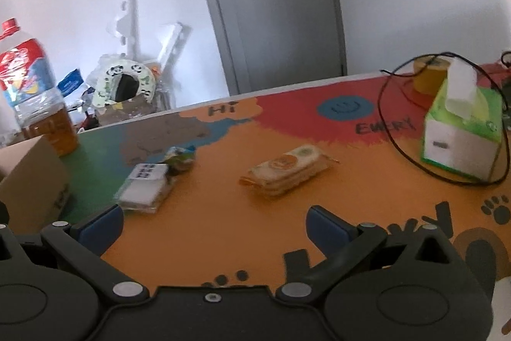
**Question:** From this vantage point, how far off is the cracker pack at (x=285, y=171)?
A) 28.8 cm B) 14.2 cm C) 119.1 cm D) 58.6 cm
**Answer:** A

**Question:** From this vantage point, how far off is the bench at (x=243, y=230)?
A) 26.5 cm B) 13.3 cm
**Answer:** A

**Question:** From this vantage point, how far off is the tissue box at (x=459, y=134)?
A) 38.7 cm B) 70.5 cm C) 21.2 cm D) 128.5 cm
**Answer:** C

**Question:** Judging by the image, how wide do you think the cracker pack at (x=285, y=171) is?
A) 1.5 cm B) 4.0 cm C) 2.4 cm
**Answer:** B

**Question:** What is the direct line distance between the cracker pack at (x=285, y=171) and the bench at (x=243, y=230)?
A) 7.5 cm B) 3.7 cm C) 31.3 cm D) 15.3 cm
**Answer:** A

